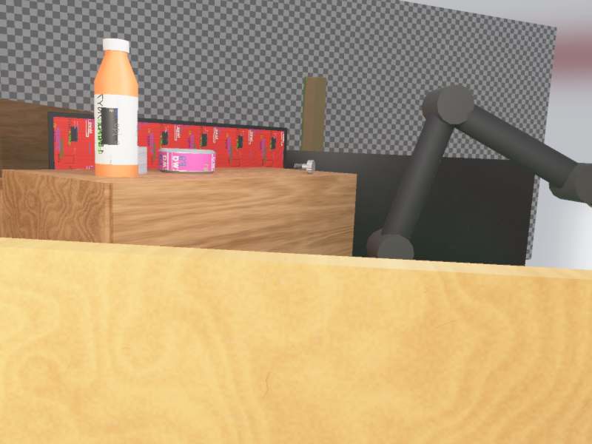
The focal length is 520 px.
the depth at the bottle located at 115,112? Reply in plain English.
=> Depth: 62 cm.
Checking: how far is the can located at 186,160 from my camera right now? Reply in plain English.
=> Its depth is about 74 cm.
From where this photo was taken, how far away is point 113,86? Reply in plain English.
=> Roughly 62 cm from the viewpoint.
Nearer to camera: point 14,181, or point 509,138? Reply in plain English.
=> Point 14,181 is the nearer one.
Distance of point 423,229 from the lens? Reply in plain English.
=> About 168 cm from the camera.
